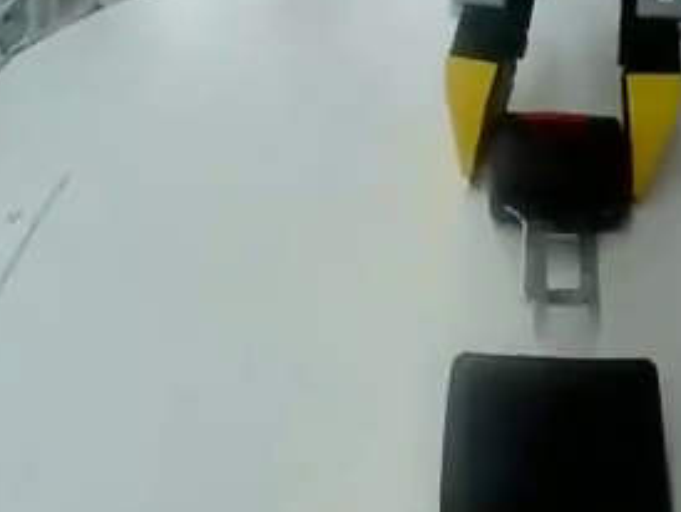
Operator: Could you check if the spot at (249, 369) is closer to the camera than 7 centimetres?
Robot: nope
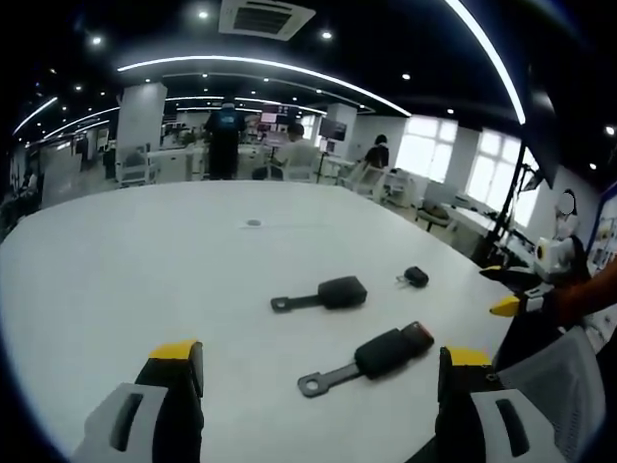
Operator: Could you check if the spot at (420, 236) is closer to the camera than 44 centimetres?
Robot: nope
